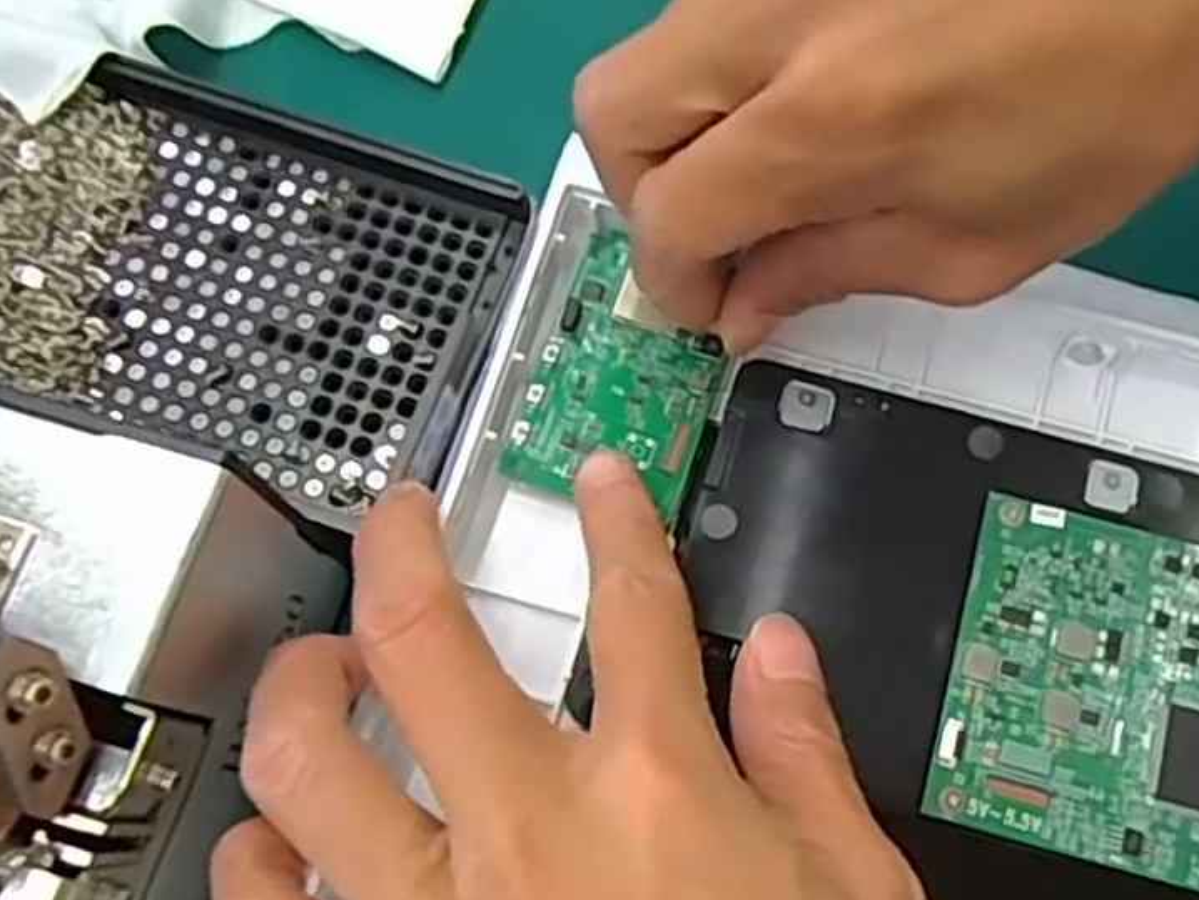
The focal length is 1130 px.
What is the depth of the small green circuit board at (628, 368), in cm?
25.2
